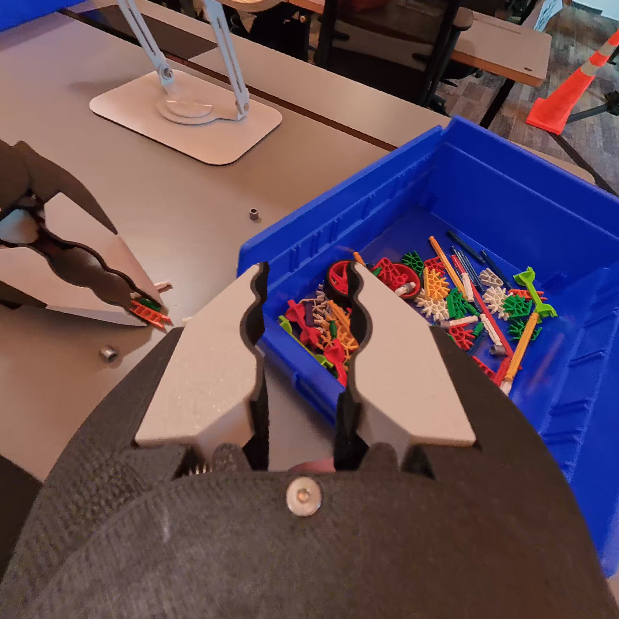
i need the depth for the surface at (409, 85)
Report lengths in cm. Tell me briefly.
Close to 120.0 cm.
Out of the surface at (302, 47) and the orange cone at (572, 90), which is closer in? Tell me briefly.
The surface at (302, 47) is nearer the lens.
What is the distance between the camera and the blue bin at (584, 417) (cm)? Tell me briefly.
Estimated at 17.3 cm.
How much further away from here is the surface at (586, 140) than the surface at (357, 31) (cm)? Tell me briefly.
135.5 cm more distance.
What's the depth of the surface at (243, 342) in this frame (cm)? Tell me briefly.
Somewhere near 8.7 cm.
What's the depth to the surface at (123, 30) (cm)? Tell me briefly.
Its depth is about 50.7 cm.
